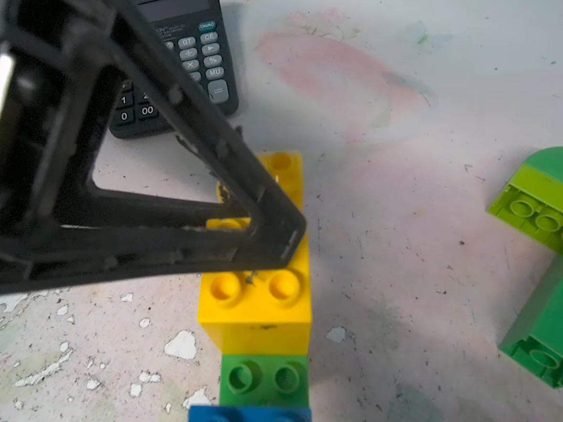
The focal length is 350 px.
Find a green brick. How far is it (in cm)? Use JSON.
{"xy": [261, 379], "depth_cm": 11.7}
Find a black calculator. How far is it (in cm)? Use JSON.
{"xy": [181, 7], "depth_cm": 35.7}
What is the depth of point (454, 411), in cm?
20.0
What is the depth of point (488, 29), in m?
0.34
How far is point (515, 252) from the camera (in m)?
0.24
